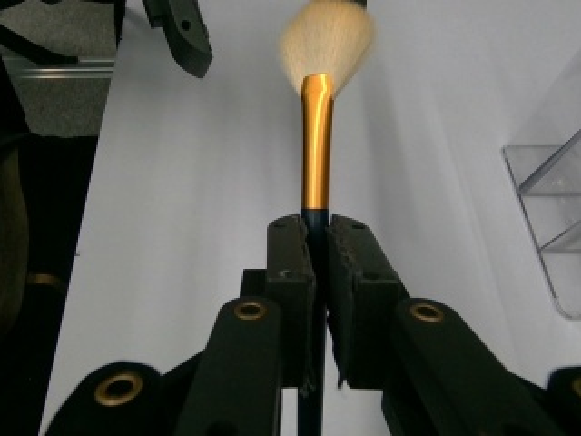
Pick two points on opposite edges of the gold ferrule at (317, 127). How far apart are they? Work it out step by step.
Actual span ≈ 2.9 cm
Edge pixels: (317, 75), (317, 208)
Span in the image = 208 − 75 = 133 px
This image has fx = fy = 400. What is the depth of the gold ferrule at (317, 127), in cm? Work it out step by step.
Distance = focal length × actual span / span in the image = 400 × 2.9 / 133 = 8.7 cm
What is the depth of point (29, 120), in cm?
108.7
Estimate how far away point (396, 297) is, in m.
0.07
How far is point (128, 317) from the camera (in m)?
0.23
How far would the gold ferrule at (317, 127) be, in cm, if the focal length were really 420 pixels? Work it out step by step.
Distance = focal length × actual span / span in the image = 420 × 2.9 / 133 = 9.2 cm
